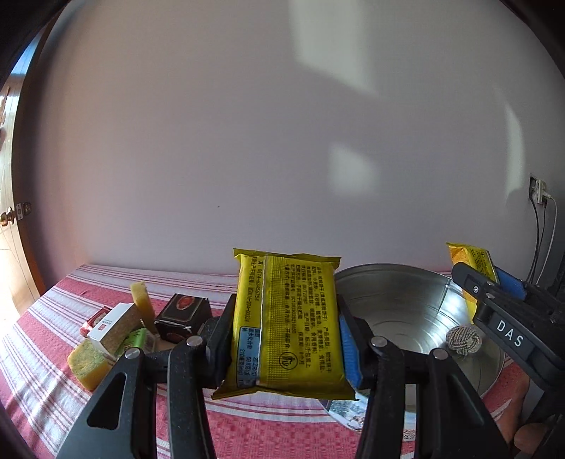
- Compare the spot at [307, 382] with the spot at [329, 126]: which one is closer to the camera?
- Of the spot at [307, 382] and the spot at [329, 126], nearest the camera position is the spot at [307, 382].
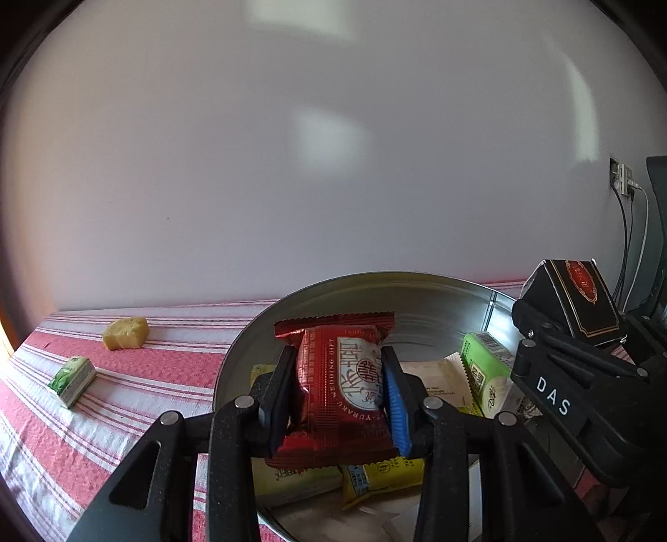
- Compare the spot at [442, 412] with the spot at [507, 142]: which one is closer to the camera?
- Of the spot at [442, 412] and the spot at [507, 142], nearest the camera position is the spot at [442, 412].
